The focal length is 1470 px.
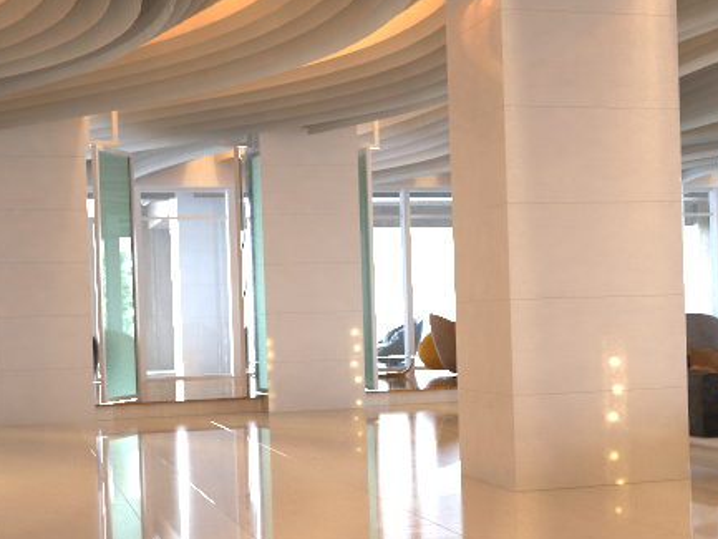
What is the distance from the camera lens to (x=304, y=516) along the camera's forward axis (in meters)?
8.72

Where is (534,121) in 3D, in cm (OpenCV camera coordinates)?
(114, -96, 956)

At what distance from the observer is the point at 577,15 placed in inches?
380

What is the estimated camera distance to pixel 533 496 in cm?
915

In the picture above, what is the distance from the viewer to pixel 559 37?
961 centimetres

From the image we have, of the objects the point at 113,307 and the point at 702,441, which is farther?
the point at 113,307

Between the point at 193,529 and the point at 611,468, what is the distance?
2855mm

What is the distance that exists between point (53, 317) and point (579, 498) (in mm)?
10835

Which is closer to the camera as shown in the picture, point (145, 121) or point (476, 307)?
point (476, 307)

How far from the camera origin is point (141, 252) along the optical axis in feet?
85.1

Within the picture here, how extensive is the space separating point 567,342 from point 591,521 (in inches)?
72.6

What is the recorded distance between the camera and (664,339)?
382 inches

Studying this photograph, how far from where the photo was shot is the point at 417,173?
24.7 metres

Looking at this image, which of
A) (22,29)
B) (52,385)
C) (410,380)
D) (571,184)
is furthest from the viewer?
(410,380)

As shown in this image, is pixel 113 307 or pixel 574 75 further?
pixel 113 307

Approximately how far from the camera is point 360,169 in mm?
19815

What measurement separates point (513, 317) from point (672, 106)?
1.82 m

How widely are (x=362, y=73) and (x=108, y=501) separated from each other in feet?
24.2

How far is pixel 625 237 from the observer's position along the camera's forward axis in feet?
31.7

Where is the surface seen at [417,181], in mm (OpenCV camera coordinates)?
(1064, -1583, 26760)

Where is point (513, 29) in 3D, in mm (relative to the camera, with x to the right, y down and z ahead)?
(1001, -1554, 9550)

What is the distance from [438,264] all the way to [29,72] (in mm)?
13400

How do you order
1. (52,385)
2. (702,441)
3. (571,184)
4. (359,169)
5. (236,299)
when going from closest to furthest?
1. (571,184)
2. (702,441)
3. (52,385)
4. (359,169)
5. (236,299)
